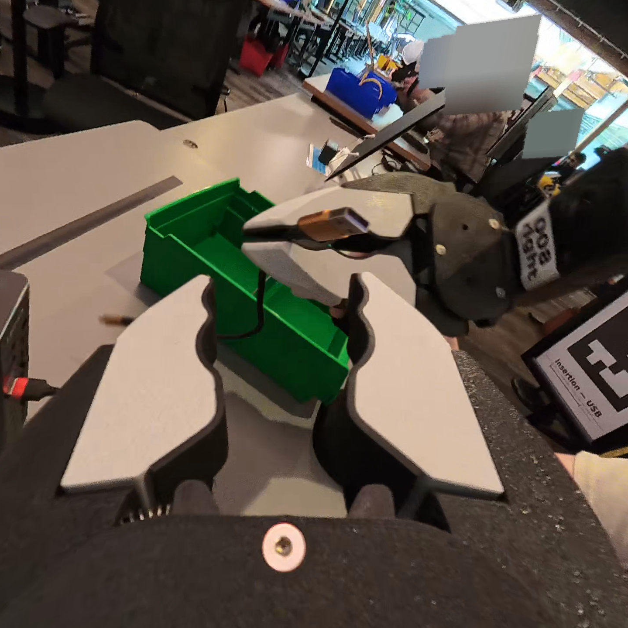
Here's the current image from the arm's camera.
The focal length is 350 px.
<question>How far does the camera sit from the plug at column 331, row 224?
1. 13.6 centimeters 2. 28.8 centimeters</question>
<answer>1. 13.6 centimeters</answer>
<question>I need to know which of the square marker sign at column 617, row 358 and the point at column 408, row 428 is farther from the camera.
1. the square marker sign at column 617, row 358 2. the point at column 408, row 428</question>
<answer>1. the square marker sign at column 617, row 358</answer>
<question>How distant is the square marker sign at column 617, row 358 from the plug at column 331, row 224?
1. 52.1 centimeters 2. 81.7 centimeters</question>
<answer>2. 81.7 centimeters</answer>
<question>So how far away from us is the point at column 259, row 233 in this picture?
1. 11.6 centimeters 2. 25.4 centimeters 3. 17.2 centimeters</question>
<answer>3. 17.2 centimeters</answer>
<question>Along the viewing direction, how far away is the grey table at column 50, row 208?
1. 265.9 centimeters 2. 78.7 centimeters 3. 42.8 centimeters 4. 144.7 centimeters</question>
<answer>3. 42.8 centimeters</answer>
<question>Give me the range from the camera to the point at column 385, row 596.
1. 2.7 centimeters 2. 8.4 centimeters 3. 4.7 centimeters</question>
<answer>3. 4.7 centimeters</answer>
